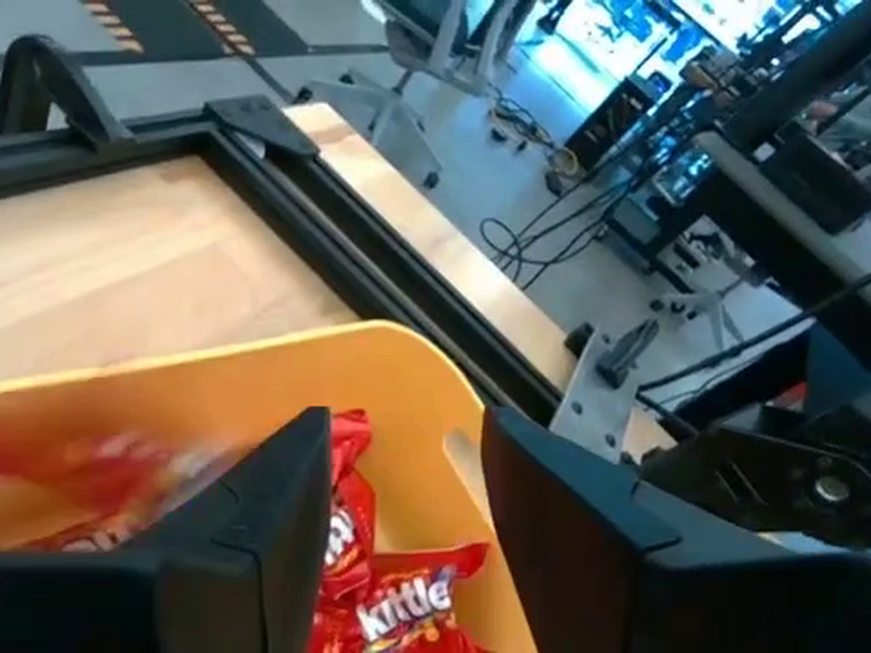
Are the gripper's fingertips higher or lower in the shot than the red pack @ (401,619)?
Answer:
The gripper's fingertips are higher in the shot.
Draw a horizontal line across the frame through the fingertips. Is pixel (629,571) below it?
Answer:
Yes.
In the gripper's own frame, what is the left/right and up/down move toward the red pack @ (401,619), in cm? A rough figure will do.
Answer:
The gripper should go 1 centimeter right and 12 centimeters down.
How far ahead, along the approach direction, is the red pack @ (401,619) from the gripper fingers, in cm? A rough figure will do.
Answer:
8 centimeters more.
